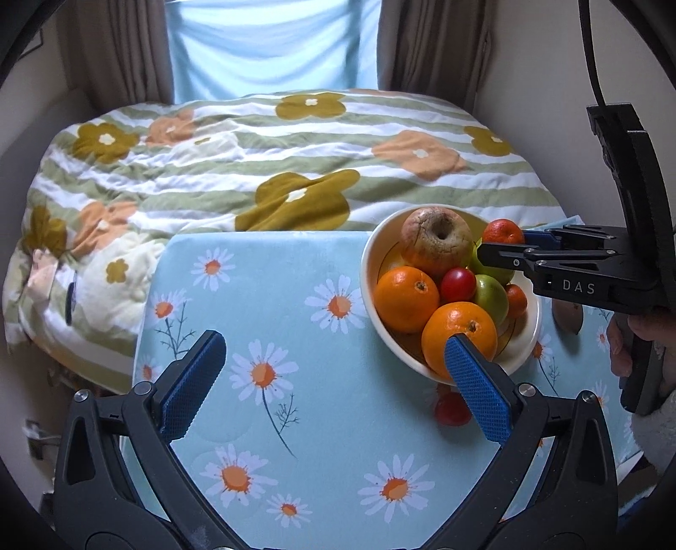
(1) What's the distance from my viewpoint to the small red fruit at <458, 284> in metres? Digits only.
Solution: 0.195
(2) Taking 0.58 meters as the threshold, is the pale blue daisy-print tablecloth at <262, 304> beyond it from the camera?
Solution: no
(3) At what distance from the camera does the point at <173, 199> appear in metres? Digits only.
Solution: 0.600
(4) Let me know the depth of the cream bowl at <372, 270>. (Unit: metres) Digits only.
Solution: 0.241
(5) What's the depth of the wrinkled brown apple at <434, 241> in this frame in metres? Digits only.
Solution: 0.214
(6) Which is the closer of the two, the reddish mandarin at <502, 232> or the point at <439, 272>?
Solution: reddish mandarin at <502, 232>
(7) which one is more distant the orange at <460, 325> or the green apple at <492, 296>
Solution: green apple
